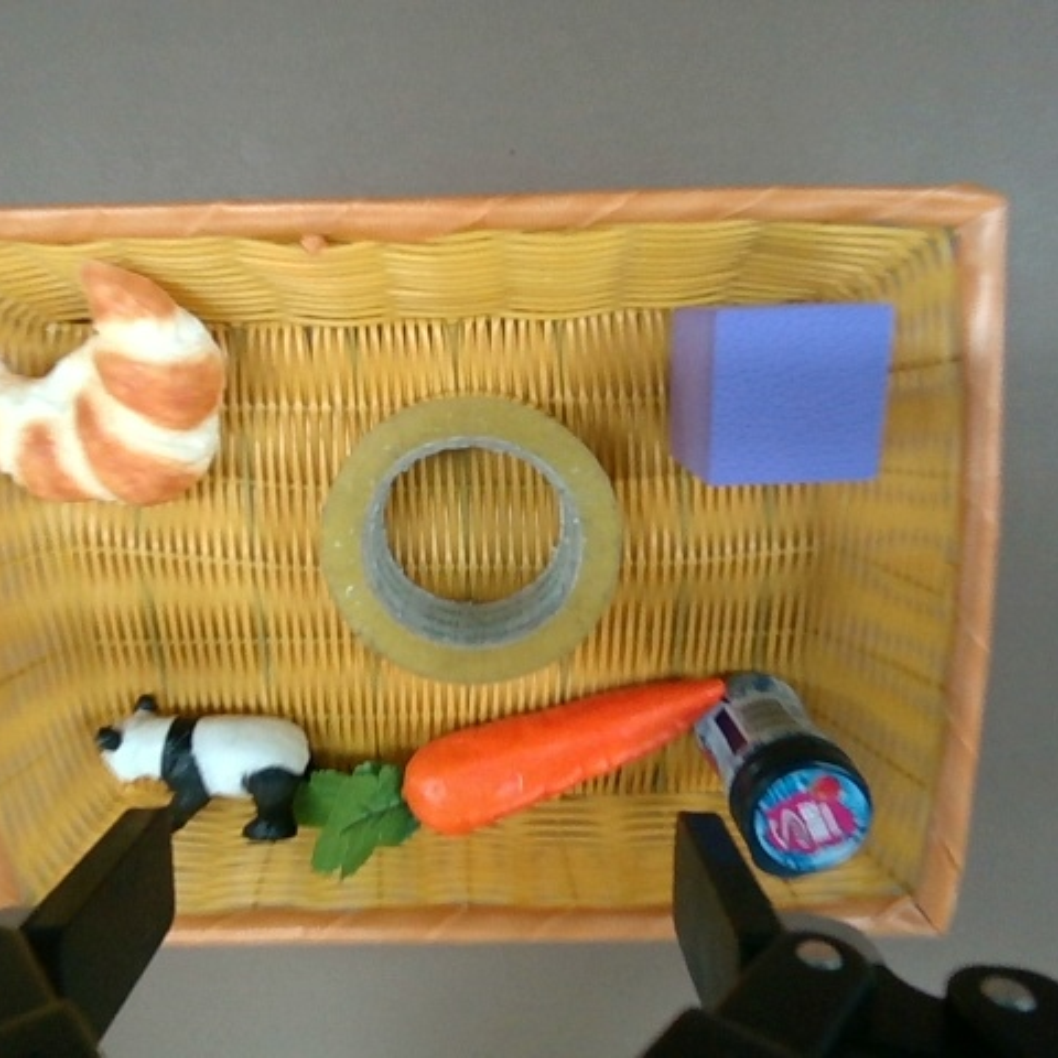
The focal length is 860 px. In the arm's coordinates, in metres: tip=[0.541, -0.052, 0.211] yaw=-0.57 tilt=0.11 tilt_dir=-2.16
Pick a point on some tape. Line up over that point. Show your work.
Tape: pixel (452, 640)
Spot straight below the gripper: (454, 583)
Offset right in the picture ≈ 0.001 m
Offset up in the picture ≈ -0.012 m
Picture right, in the arm's axes = (cos(yaw), sin(yaw)) = (cos(-0.57), sin(-0.57)) = (0.842, -0.540)
Picture up, in the arm's axes = (-sin(yaw), cos(yaw)) = (0.540, 0.842)
Move = offset right × picture right + offset up × picture up = 0.001 × (0.842, -0.540) + (-0.012) × (0.540, 0.842) = (-0.006, -0.011) m
New position = tip + move = (0.541, -0.052) + (-0.006, -0.011) = (0.535, -0.063) m
Distance to move = √((-0.006)² + (-0.011)²) = 0.013 m
Lined up already (within 0.02 m)? 0.013 < 0.02, so yes
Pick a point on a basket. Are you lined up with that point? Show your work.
Basket: pixel (353, 309)
Spot straight below the gripper: (454, 583)
Offset right in the picture ≈ -0.037 m
Offset up in the picture ≈ 0.117 m
Picture right, in the arm's axes = (cos(yaw), sin(yaw)) = (cos(-0.57), sin(-0.57)) = (0.842, -0.540)
Picture up, in the arm's axes = (-sin(yaw), cos(yaw)) = (0.540, 0.842)
Move = offset right × picture right + offset up × picture up = -0.037 × (0.842, -0.540) + 0.117 × (0.540, 0.842) = (0.032, 0.118) m
New position = tip + move = (0.541, -0.052) + (0.032, 0.118) = (0.573, 0.066) m
Distance to move = √(0.032² + 0.118²) = 0.122 m
Lined up (within 0.02 m)? 0.122 ≥ 0.02, so no
